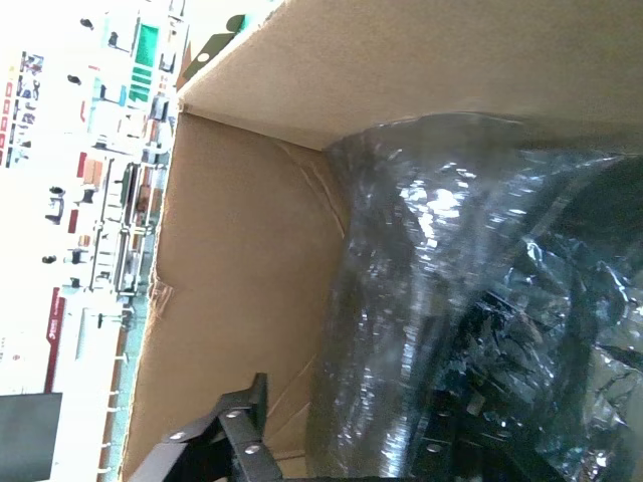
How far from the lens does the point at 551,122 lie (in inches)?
5.34

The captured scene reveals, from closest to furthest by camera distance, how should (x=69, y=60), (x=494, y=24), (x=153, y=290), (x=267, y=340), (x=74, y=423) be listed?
(x=494, y=24)
(x=153, y=290)
(x=267, y=340)
(x=69, y=60)
(x=74, y=423)

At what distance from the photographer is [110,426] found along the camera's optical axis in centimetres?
725.1

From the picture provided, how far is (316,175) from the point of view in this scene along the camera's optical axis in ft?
0.893

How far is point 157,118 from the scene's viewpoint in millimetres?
6488

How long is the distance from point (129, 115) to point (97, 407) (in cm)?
525.2

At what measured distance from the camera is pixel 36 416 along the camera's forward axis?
6.526m

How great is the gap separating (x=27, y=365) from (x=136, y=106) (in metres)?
4.836

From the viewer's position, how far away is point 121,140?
6.406m

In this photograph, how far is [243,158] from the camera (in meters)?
0.245

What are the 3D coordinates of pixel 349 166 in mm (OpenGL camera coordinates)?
(18, 43, -233)

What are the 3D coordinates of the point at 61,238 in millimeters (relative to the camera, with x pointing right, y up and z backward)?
(-4438, 13, -6742)

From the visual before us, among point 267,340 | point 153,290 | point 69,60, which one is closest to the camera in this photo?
point 153,290

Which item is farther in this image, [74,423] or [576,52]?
[74,423]

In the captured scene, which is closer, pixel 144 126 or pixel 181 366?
pixel 181 366

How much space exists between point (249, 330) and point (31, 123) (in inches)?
310.90

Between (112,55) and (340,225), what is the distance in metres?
7.386

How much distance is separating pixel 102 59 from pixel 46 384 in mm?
5637

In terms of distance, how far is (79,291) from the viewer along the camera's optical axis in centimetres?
696.1

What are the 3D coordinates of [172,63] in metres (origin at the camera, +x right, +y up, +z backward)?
(-2.377, 2.848, -6.346)

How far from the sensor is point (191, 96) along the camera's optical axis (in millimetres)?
202

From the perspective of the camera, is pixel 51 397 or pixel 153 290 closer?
pixel 153 290

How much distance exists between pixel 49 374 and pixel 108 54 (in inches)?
218.69
